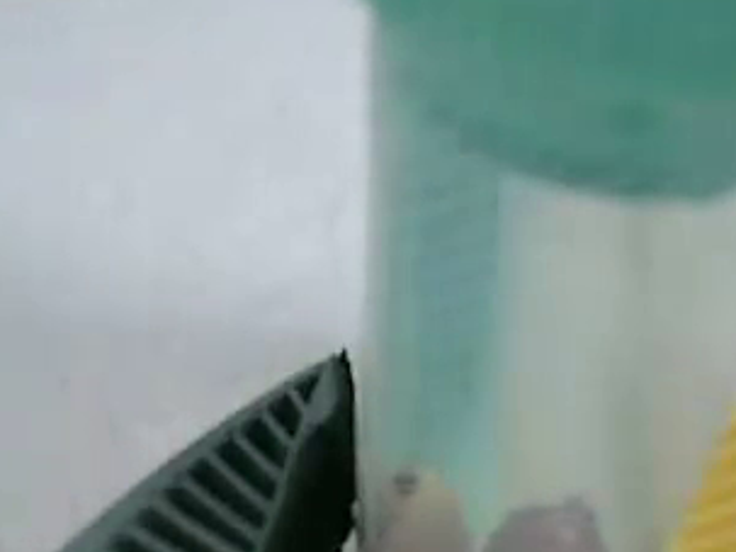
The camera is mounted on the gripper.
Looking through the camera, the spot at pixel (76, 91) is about 358 millimetres away.
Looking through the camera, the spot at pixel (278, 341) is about 291 millimetres away.
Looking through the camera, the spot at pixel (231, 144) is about 341 millimetres away.
